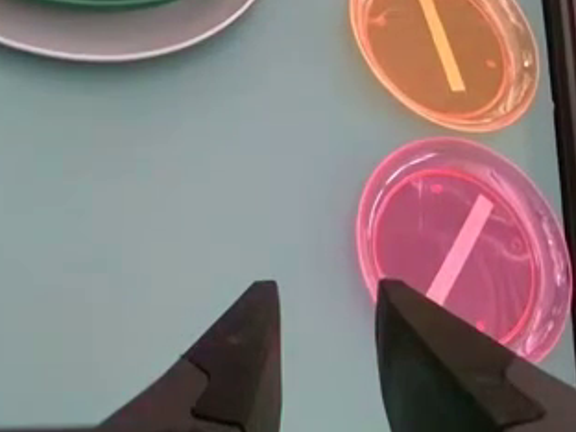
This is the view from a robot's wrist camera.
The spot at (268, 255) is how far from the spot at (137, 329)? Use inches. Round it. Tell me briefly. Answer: The distance from the spot at (137, 329) to the spot at (268, 255) is 3 in.
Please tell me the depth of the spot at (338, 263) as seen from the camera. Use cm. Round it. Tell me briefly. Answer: The depth of the spot at (338, 263) is 36 cm.
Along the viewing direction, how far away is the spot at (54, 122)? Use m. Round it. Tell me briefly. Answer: Along the camera's viewing axis, the spot at (54, 122) is 0.33 m out.
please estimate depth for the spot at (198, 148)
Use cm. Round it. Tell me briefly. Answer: In this image, the depth of the spot at (198, 148) is roughly 35 cm.
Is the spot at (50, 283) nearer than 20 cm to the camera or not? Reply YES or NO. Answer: NO.
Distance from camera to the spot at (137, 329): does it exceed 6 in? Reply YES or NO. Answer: YES.
